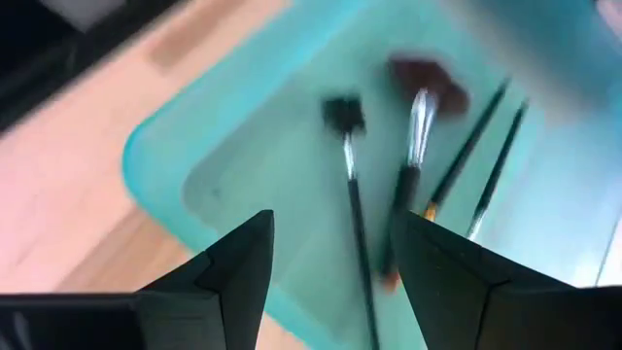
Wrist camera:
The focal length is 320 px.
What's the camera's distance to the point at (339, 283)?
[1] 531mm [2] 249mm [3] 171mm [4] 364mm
3
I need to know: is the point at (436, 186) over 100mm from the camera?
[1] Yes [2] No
1
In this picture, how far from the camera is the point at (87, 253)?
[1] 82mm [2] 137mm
2
